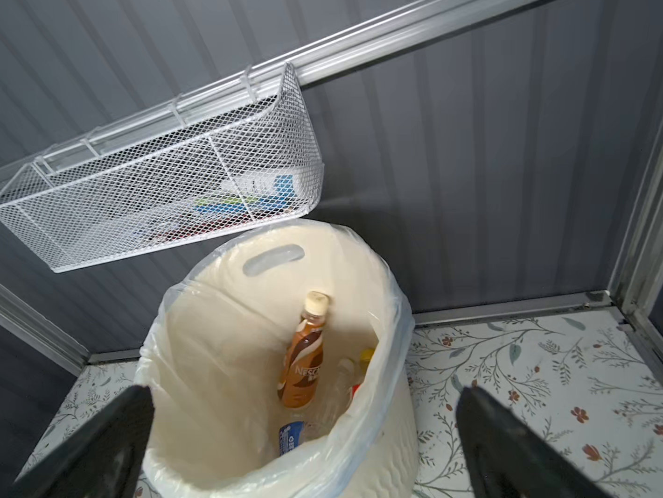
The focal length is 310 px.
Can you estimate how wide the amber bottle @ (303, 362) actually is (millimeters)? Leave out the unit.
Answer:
51
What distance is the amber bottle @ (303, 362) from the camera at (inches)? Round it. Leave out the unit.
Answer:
18
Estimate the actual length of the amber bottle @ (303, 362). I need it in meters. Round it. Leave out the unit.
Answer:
0.17
